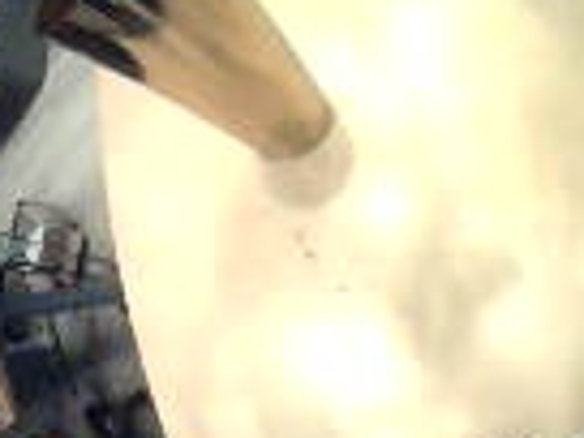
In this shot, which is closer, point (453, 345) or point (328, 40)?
point (453, 345)

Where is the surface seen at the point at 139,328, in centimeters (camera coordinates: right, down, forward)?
(-23.6, 15.6, 44.3)

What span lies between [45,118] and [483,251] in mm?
2573

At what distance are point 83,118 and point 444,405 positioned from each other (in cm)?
215.4

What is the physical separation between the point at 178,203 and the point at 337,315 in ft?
0.864

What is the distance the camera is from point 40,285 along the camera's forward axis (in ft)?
5.218

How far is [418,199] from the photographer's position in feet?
1.067

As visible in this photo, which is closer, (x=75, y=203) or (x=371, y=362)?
(x=371, y=362)

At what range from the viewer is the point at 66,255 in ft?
5.145

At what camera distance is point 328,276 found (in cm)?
34.8

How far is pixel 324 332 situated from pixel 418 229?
5.98 inches

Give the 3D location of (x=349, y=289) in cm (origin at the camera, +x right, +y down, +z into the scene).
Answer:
(6.3, 7.5, 33.7)

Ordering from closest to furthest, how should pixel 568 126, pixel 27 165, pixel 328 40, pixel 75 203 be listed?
1. pixel 568 126
2. pixel 328 40
3. pixel 75 203
4. pixel 27 165

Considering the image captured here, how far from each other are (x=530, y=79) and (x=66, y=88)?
2406mm

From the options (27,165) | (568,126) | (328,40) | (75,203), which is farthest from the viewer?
(27,165)

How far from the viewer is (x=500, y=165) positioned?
0.300m

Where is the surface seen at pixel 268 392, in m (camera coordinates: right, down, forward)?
(-0.031, 0.211, 0.353)

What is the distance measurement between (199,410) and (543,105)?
22.52 inches

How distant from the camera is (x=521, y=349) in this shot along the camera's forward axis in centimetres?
26.0

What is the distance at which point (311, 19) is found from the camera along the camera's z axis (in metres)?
0.405

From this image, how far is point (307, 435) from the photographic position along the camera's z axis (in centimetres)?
32.7

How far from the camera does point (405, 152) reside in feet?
1.108

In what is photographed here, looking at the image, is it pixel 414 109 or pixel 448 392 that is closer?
pixel 448 392
